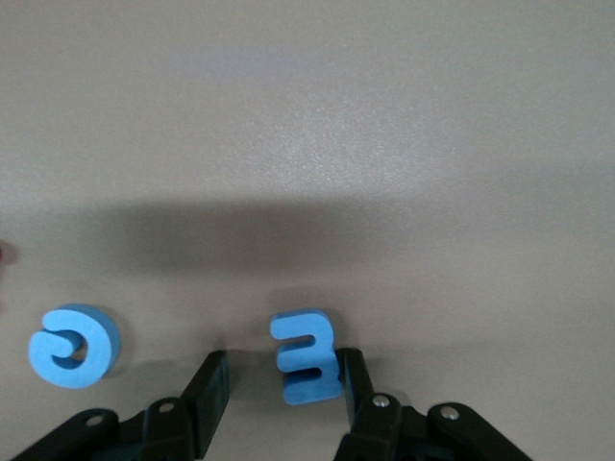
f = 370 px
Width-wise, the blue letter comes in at one inch.
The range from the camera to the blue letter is six inches.
